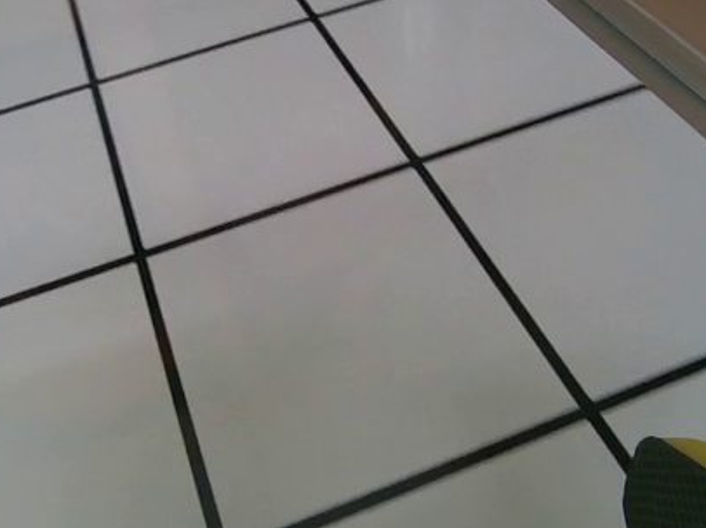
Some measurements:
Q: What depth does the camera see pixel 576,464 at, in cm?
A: 17.9 centimetres
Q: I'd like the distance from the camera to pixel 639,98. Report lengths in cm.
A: 25.9 centimetres
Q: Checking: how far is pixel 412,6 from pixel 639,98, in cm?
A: 10.3 centimetres
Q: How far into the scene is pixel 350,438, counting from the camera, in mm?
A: 183 millimetres
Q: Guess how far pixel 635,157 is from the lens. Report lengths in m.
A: 0.241 metres
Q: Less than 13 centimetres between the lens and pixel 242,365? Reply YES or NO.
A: NO
